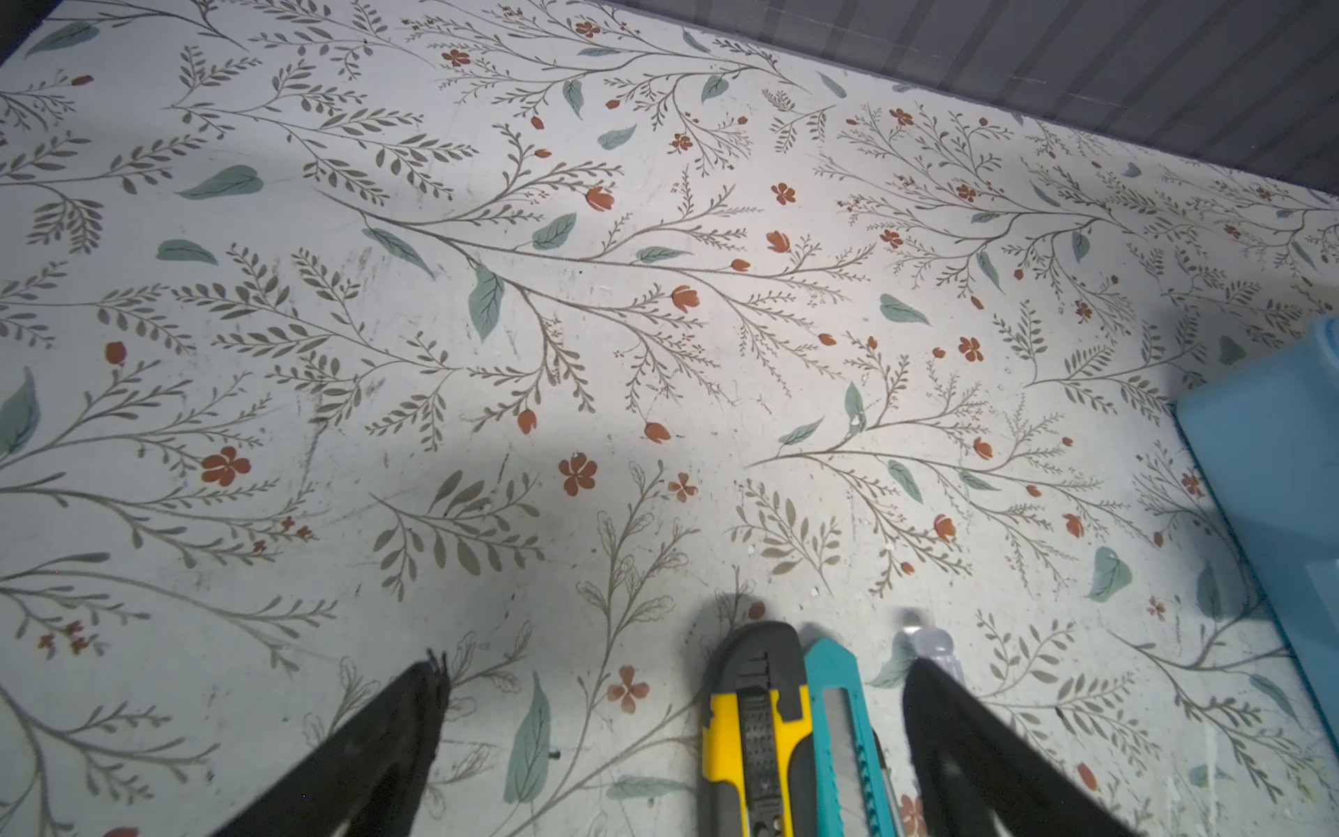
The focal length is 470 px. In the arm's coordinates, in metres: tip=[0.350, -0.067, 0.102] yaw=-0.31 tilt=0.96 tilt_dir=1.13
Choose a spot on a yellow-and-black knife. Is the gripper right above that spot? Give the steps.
Yellow-and-black knife: at (757, 731)
Where the gripper would land: (621, 686)
Offset right in the picture ~ 0.045 m
Offset up in the picture ~ -0.013 m
Picture right, in the arm's axes = (cos(yaw), sin(yaw)) = (cos(-0.31), sin(-0.31)) = (0.952, -0.305)
Picture up, in the arm's axes = (-sin(yaw), cos(yaw)) = (0.305, 0.952)
Move = offset right * picture right + offset up * picture up = 0.045 * (0.952, -0.305) + (-0.013) * (0.305, 0.952) = (0.039, -0.026) m
Target = tip + move = (0.350, -0.067) + (0.039, -0.026) = (0.389, -0.093) m
Length of the move = sqrt(0.039**2 + (-0.026)**2) = 0.047 m
Lined up (within 0.02 m)? 0.047 >= 0.02, so no
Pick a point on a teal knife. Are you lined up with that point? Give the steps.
Teal knife: at (841, 724)
Where the gripper would land: (621, 686)
Offset right in the picture ~ 0.085 m
Offset up in the picture ~ -0.013 m
Picture right, in the arm's axes = (cos(yaw), sin(yaw)) = (cos(-0.31), sin(-0.31)) = (0.952, -0.305)
Picture up, in the arm's axes = (-sin(yaw), cos(yaw)) = (0.305, 0.952)
Move = offset right * picture right + offset up * picture up = 0.085 * (0.952, -0.305) + (-0.013) * (0.305, 0.952) = (0.077, -0.038) m
Target = tip + move = (0.350, -0.067) + (0.077, -0.038) = (0.427, -0.105) m
Length of the move = sqrt(0.077**2 + (-0.038)**2) = 0.086 m
Lined up (within 0.02 m)? 0.086 >= 0.02, so no
